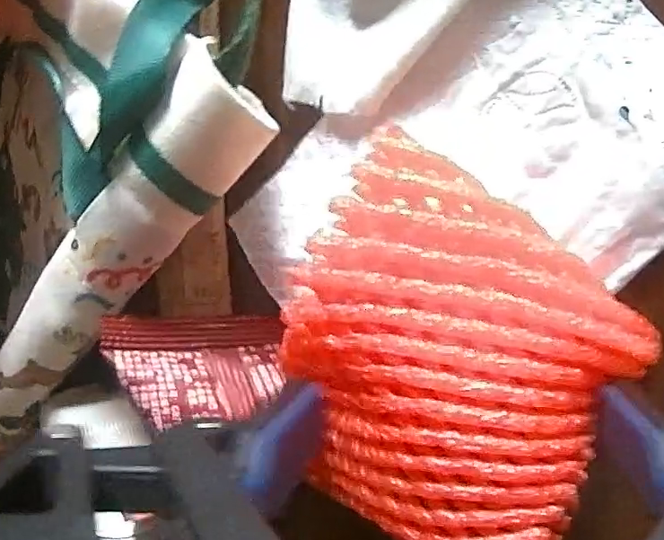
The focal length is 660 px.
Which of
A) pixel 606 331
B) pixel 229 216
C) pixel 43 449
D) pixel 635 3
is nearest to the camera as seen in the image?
pixel 43 449

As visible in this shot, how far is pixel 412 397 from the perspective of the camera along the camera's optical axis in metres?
0.14

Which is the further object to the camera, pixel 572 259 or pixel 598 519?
pixel 598 519

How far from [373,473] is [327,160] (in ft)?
0.28

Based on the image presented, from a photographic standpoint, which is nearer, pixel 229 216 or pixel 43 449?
pixel 43 449

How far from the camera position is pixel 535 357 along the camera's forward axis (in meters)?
0.13

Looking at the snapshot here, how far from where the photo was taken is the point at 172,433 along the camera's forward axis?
94 millimetres

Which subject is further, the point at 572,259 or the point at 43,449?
the point at 572,259

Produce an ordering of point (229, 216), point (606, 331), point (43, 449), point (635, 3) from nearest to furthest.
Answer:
point (43, 449) → point (606, 331) → point (635, 3) → point (229, 216)

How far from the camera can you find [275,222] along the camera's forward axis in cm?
19.1

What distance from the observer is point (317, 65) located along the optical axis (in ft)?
0.57

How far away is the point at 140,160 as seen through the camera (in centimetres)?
16.1

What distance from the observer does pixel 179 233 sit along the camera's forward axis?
0.571 ft

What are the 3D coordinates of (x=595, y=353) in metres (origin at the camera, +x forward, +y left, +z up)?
(0.128, -0.053, -0.018)

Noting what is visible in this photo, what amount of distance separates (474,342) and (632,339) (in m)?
0.03

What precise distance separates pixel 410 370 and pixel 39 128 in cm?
13.2

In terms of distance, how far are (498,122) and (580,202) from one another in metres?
0.03

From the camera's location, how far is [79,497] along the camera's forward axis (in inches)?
2.98

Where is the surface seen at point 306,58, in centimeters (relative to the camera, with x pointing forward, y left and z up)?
(17.2, 0.8, 5.6)

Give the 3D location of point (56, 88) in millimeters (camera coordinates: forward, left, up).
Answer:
(174, 80, 49)

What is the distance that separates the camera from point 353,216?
0.437 ft

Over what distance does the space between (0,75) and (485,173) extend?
0.16m

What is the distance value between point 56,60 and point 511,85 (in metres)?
0.13
